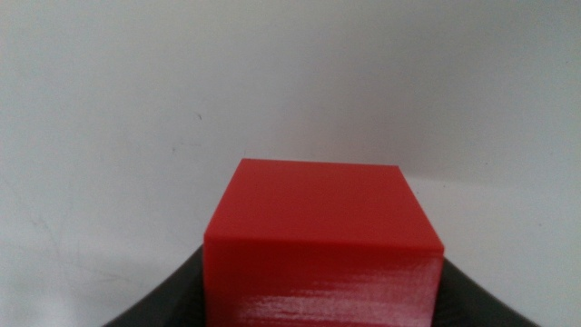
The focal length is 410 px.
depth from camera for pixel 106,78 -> About 18.2 centimeters
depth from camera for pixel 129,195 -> About 19.4 centimeters
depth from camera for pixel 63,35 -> About 18.1 centimeters
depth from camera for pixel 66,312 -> About 21.8 centimeters
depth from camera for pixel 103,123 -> About 18.6 centimeters
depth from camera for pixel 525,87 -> About 16.3 centimeters
